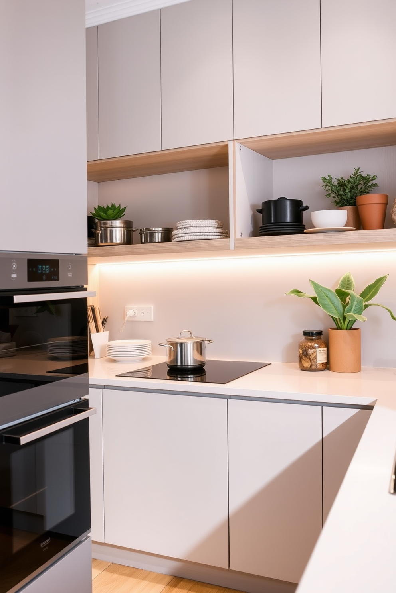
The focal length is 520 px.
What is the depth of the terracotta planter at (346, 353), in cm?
218.9
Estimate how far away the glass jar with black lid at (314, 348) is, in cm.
223.8
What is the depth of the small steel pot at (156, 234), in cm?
243.2
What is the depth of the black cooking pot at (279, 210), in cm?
216.4
